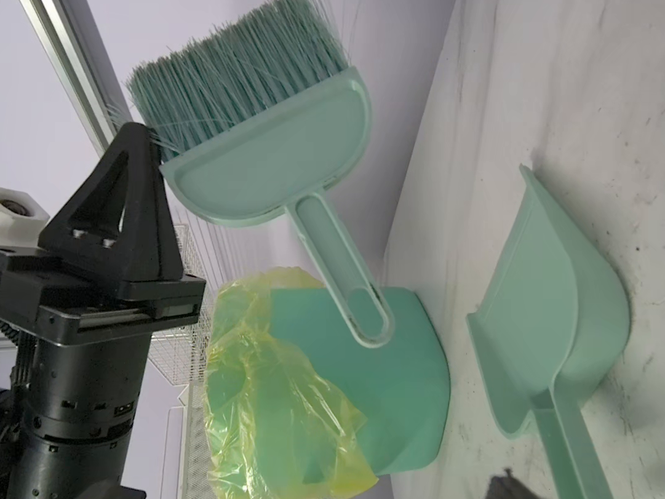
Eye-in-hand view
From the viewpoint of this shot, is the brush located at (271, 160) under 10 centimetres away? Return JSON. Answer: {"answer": false}
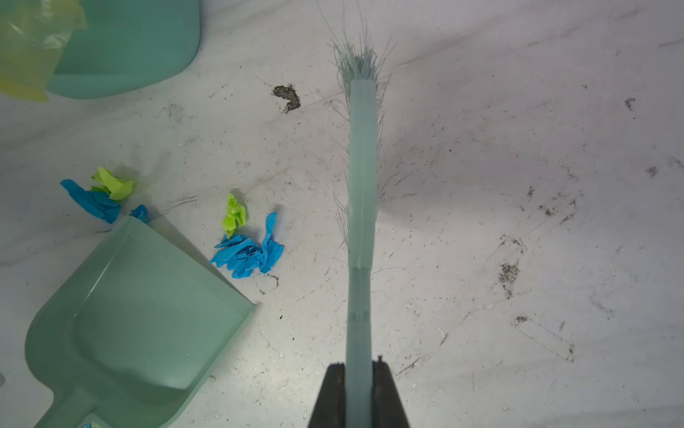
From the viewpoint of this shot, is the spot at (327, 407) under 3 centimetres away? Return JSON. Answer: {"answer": false}
